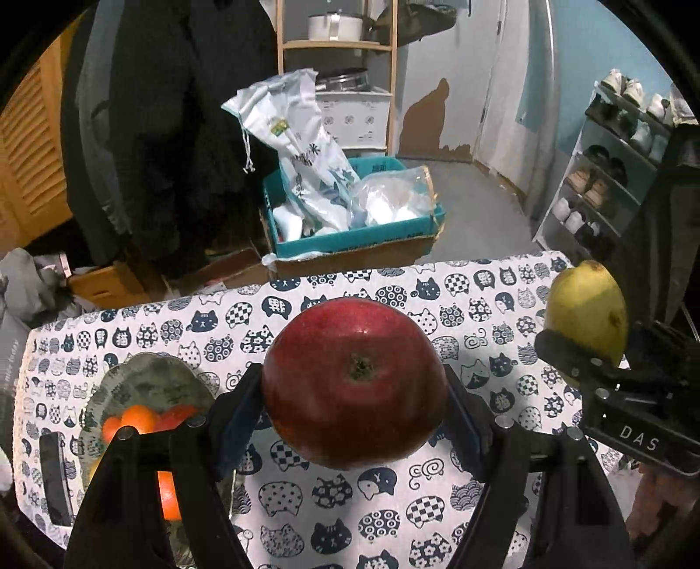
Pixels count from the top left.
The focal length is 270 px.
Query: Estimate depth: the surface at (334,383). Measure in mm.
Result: ~77 mm
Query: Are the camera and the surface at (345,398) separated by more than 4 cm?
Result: yes
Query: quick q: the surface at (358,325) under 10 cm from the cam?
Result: yes
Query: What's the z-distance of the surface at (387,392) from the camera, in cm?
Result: ~7.7 cm
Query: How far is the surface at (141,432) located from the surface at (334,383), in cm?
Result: ~25.8 cm
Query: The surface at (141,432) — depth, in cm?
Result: ~18.6 cm
